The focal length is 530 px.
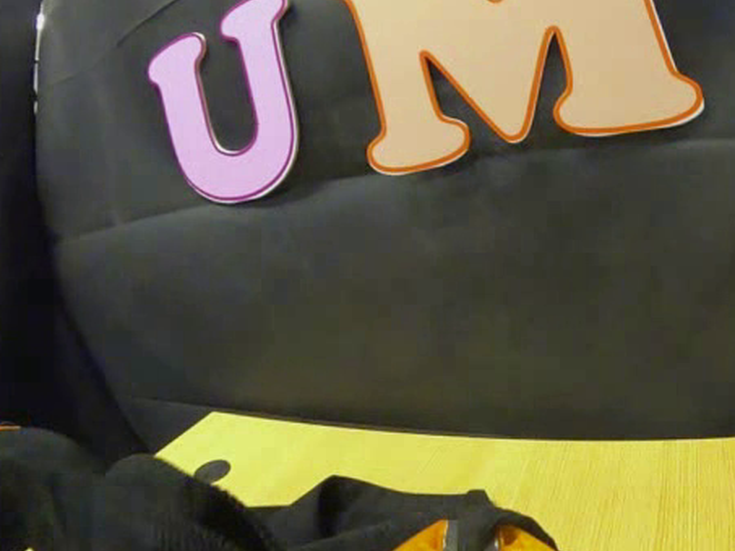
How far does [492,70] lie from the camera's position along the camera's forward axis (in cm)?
51.1

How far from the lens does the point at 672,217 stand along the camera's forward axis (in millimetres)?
460

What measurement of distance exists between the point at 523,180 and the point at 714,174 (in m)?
0.196

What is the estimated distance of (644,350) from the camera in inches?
19.91

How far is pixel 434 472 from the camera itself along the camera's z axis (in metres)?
0.542

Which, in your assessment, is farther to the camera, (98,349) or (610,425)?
(98,349)

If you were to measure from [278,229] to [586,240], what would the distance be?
39.8cm

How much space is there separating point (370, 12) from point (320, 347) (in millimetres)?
497

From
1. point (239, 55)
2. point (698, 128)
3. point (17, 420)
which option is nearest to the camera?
point (698, 128)

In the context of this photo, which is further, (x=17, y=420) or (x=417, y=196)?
(x=17, y=420)

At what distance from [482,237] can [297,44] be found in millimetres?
367

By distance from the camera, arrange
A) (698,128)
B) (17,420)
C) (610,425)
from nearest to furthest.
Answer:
(698,128)
(610,425)
(17,420)

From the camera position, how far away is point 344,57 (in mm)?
598

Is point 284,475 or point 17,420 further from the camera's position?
point 17,420

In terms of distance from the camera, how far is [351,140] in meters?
0.624

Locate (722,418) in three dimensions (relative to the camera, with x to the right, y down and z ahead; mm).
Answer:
(385, 170, 470)

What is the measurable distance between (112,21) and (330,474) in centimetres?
94.7

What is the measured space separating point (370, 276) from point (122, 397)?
0.758m

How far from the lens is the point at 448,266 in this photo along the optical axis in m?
0.603

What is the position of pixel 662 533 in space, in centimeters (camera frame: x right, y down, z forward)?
(23.9, 23.9, 34.3)

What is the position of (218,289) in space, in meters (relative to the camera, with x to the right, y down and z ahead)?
(-0.232, 0.018, 0.808)

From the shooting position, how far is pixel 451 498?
47.3 centimetres

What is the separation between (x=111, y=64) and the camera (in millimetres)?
828
